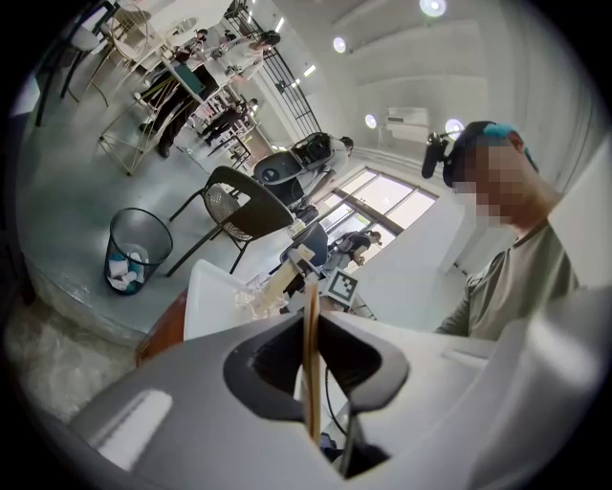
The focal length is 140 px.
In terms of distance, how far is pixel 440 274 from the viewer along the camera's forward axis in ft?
7.160

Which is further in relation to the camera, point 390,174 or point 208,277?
point 390,174

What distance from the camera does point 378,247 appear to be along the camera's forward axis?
11.106 ft

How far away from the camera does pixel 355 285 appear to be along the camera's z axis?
0.293m

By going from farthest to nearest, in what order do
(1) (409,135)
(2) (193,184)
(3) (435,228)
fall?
(1) (409,135)
(3) (435,228)
(2) (193,184)

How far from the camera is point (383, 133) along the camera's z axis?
4.043 meters

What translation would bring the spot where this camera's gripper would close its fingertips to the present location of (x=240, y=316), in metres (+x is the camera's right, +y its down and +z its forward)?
(-0.156, 0.103, 0.166)

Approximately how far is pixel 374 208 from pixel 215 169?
4.378 metres

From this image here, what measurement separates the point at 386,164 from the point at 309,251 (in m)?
5.829

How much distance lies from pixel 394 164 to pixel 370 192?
1461mm

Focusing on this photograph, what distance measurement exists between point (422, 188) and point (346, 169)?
290.0 centimetres

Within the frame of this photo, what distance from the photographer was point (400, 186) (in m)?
4.110

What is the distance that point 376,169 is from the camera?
490.3cm

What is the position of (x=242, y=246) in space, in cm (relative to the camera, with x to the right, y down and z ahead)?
(-41.9, 1.7, 86.3)

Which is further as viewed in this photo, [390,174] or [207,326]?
[390,174]

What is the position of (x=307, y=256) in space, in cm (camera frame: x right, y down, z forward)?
(-0.4, 3.1, 35.8)

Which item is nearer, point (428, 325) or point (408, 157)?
point (428, 325)

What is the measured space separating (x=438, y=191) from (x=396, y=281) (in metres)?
3.016

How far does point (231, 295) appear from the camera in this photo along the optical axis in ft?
0.961

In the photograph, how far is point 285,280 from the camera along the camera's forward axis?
352 millimetres

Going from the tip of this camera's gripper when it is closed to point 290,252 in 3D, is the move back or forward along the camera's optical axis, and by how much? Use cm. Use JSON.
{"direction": "forward", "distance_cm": 25.3}

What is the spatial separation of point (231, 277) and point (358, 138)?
6862mm

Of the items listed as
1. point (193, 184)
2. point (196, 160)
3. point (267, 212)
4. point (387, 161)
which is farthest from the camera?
point (387, 161)

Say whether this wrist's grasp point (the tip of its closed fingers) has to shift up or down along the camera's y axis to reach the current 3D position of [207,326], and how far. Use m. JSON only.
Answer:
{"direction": "down", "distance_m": 0.087}

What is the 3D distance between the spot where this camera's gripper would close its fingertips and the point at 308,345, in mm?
28

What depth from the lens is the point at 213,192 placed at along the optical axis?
0.731 m

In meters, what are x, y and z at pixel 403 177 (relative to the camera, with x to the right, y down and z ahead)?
(3.156, -2.225, 4.096)
